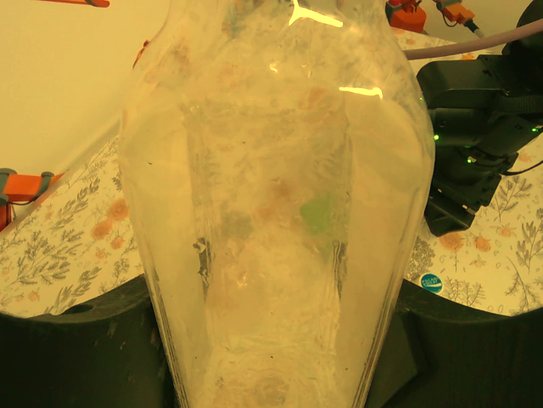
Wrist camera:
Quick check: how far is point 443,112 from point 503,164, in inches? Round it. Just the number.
5
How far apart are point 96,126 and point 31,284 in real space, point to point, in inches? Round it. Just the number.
12
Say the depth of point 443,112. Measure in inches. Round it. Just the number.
10
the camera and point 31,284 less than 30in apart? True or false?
True.
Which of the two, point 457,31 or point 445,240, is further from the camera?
point 457,31
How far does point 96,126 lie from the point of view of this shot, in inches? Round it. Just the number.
24
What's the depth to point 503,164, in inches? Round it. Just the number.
13
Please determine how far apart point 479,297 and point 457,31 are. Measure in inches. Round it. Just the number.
23
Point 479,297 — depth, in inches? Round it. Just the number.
16
